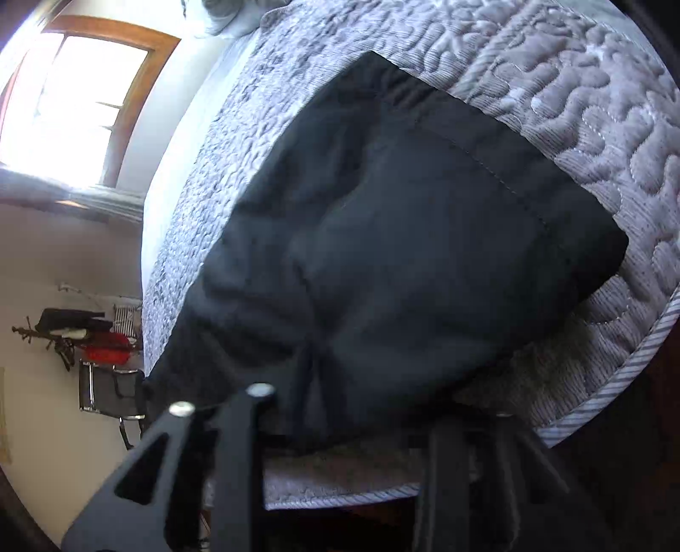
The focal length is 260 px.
Euclidean the surface at (414,361)–the surface at (160,108): 223.0 centimeters
the surface at (182,104) camera distance: 133.9 centimeters
the surface at (327,187) / the surface at (457,90) distance: 10.3 centimeters
distance from the surface at (182,104) to the surface at (448,350): 220.0 centimeters
the surface at (160,108) z-depth: 126.5 centimeters
camera depth of the surface at (448,350): 7.6 centimeters
camera-to-surface at (457,90) distance: 11.6 centimeters
range to the surface at (414,361): 8.2 centimeters
